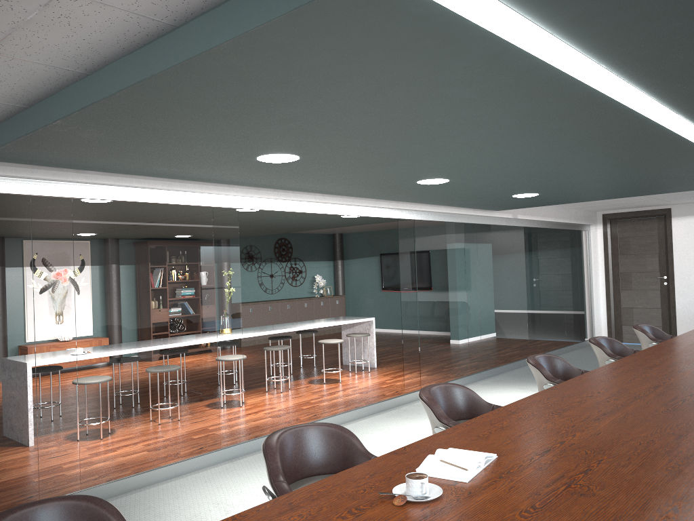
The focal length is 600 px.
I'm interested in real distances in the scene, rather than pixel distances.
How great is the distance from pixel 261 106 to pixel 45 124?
0.97m

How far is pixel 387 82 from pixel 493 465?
1.36 meters

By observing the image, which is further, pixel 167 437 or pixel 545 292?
pixel 545 292

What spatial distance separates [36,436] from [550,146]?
3.40 meters

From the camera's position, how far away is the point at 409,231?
6.27 meters

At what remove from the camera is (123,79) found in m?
2.12

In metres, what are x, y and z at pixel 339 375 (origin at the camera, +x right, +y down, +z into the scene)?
(-0.09, 1.40, 7.35)

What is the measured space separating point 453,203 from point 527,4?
4882 millimetres

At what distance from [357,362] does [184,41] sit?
6464 millimetres

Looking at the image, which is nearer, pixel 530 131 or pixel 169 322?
pixel 530 131

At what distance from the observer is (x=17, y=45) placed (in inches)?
82.1

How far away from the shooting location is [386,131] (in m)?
2.90

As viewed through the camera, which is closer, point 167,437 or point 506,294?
point 167,437

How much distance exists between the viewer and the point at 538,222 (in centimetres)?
852

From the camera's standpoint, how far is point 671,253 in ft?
30.5

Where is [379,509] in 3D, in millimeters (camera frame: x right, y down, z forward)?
(89, 687, 1661)

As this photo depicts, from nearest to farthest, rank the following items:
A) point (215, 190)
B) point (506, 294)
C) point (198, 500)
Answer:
point (198, 500) < point (215, 190) < point (506, 294)

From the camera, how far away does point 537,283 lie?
27.8 ft

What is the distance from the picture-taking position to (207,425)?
4.34m

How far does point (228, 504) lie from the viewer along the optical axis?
3.59 meters

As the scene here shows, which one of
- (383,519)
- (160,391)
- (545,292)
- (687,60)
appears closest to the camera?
(383,519)

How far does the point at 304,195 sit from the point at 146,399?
2.04m

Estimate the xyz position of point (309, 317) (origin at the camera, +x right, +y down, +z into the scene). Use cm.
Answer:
(-79, 119, 1269)
